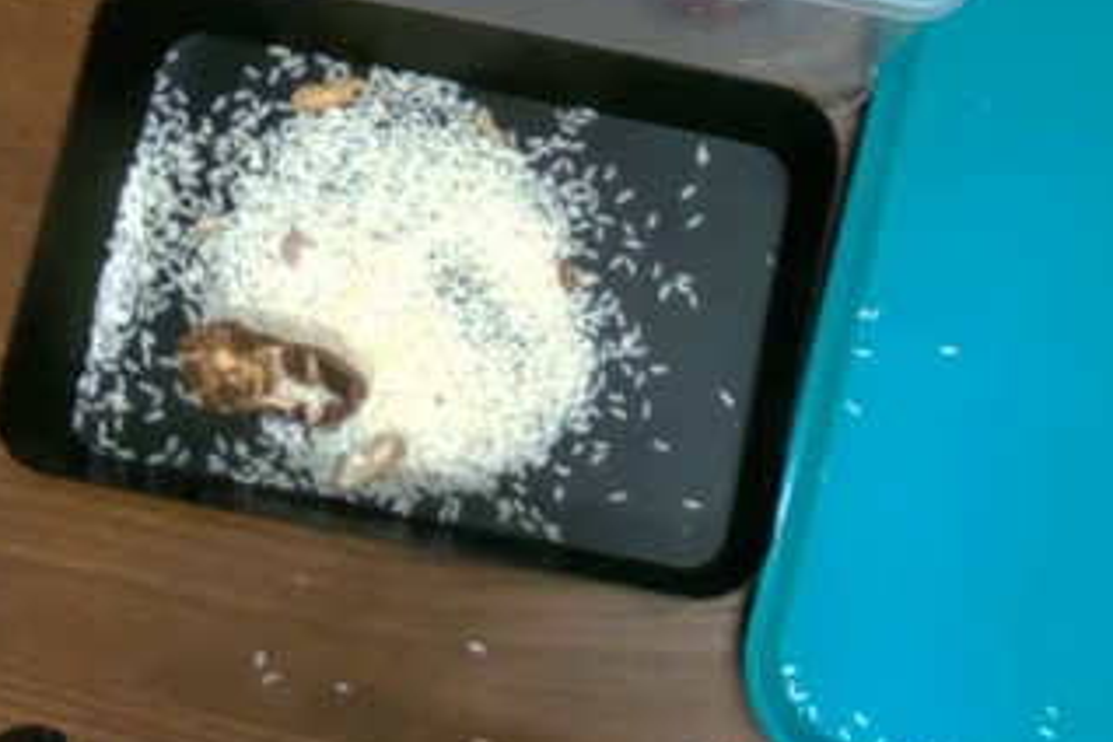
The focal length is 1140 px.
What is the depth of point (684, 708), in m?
0.420
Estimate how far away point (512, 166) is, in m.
0.434
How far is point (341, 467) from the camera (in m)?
0.419
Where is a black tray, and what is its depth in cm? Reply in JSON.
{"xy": [194, 22], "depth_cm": 42.8}
